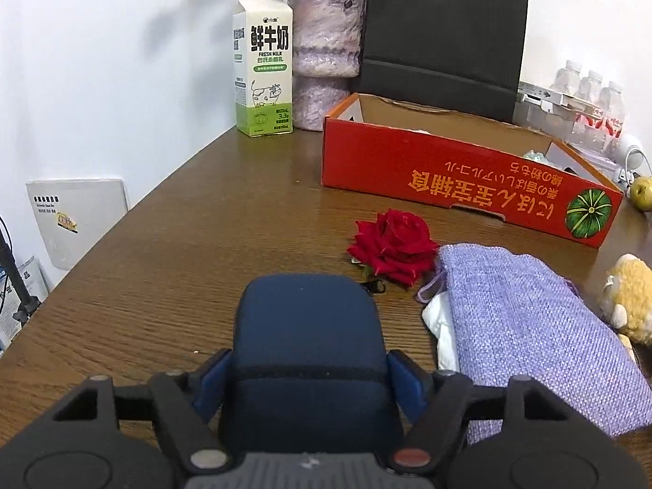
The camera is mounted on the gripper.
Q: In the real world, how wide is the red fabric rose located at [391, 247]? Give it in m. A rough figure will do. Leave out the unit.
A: 0.05
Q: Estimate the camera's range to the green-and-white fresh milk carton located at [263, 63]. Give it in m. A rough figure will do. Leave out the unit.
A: 0.43
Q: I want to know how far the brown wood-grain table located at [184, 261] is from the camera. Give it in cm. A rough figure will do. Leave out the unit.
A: 24
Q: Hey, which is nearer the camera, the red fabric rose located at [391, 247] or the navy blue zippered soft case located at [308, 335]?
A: navy blue zippered soft case
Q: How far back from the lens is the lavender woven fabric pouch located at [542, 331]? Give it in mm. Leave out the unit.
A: 143
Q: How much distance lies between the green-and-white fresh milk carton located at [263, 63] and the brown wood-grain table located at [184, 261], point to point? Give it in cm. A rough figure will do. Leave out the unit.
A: 35
